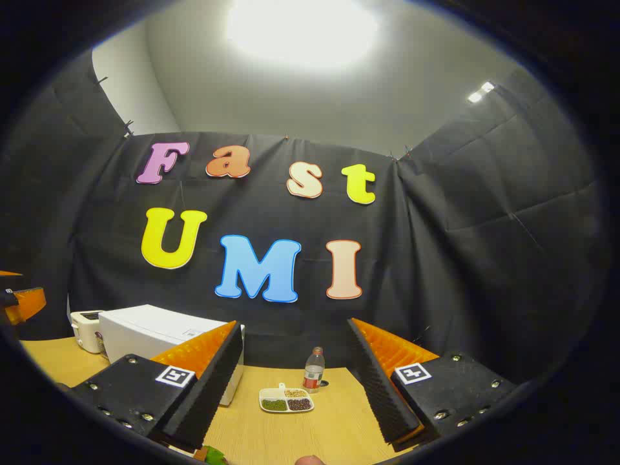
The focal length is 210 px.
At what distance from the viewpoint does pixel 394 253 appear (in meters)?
0.94

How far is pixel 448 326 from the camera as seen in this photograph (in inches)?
25.43

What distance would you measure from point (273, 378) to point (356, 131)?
261.6 centimetres

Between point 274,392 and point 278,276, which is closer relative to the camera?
point 274,392

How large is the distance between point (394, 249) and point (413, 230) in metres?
0.15

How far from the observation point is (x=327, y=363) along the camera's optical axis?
742mm

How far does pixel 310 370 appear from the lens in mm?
506

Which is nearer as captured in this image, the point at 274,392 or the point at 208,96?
the point at 274,392

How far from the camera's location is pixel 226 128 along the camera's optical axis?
7.200 feet

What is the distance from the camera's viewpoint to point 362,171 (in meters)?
1.11

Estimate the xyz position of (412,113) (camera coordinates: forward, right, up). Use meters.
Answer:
(1.700, 1.149, 1.452)

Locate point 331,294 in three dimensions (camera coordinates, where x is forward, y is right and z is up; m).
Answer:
(0.853, 0.097, -0.300)

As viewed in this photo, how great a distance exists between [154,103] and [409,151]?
254.1 cm

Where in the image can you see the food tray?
[287, 400]

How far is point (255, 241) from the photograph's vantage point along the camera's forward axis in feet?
2.85

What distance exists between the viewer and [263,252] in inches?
33.86

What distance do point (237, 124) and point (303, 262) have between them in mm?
2275

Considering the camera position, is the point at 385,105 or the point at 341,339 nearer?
the point at 341,339
